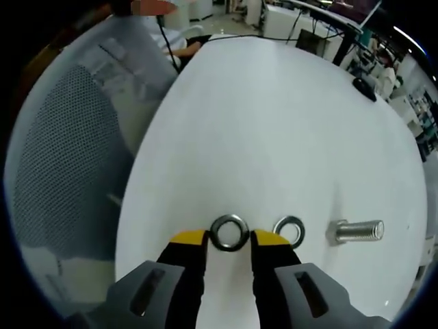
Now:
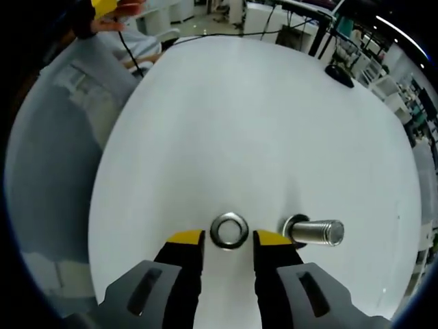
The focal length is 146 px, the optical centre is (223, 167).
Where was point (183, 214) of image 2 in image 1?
[245, 221]
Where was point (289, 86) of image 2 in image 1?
[327, 98]
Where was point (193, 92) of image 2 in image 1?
[243, 93]
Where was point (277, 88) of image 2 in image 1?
[318, 99]
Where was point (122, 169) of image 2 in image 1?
[168, 169]
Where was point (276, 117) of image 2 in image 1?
[321, 128]
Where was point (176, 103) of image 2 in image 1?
[227, 103]
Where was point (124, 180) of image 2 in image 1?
[171, 182]
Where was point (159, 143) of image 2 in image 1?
[214, 143]
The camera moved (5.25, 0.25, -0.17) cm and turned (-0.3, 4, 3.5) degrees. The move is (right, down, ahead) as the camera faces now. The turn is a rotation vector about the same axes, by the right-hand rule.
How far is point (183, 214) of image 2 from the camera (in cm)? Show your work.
In image 1: (245, 221)
Lens distortion: small
Corrected for the turn = (245, 221) rotated by (0.3, -4, -3.5) degrees = (238, 219)
Shift in x = 238 − 183 = 55 px
Pixels from centre = 238 − 223 = 15 px
Depth = (focal length × move right − pixels from centre × move ahead) / shift = (146 × 5.25 − 15 × (-0.17)) / 55 = (766.5 − (-2.55)) / 55 = 769.05 / 55 = 14.0 cm
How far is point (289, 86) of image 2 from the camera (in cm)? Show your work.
In image 1: (327, 98)
Lens distortion: too large to triangulate
Depth ≈ 20.4 cm
